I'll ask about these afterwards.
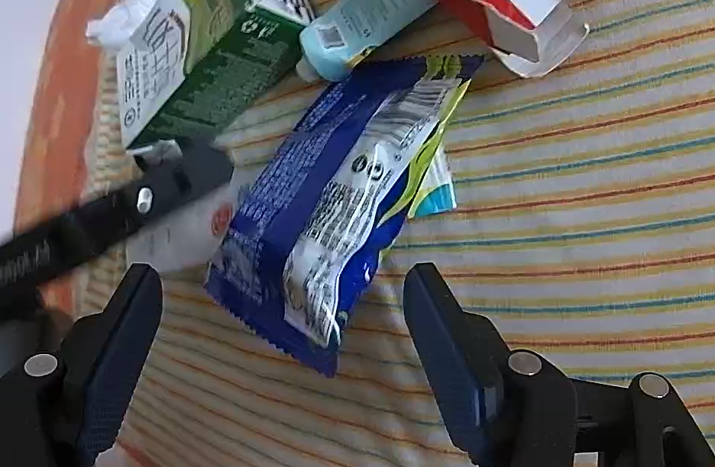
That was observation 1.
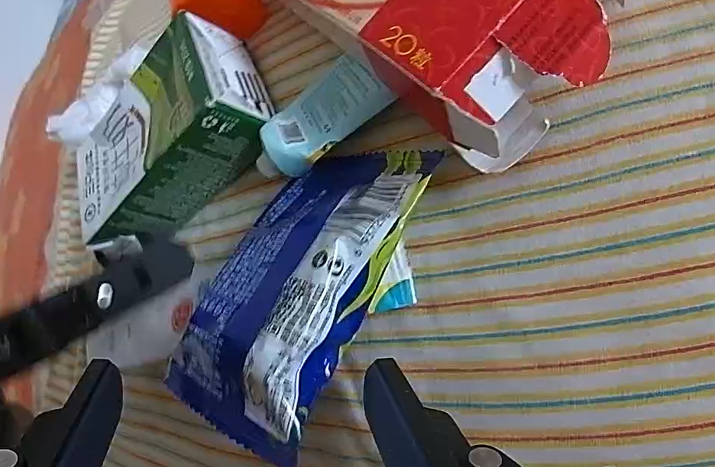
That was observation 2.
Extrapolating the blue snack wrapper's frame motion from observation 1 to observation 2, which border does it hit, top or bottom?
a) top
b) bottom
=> b
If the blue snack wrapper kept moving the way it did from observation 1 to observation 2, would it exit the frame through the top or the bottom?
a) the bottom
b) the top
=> a
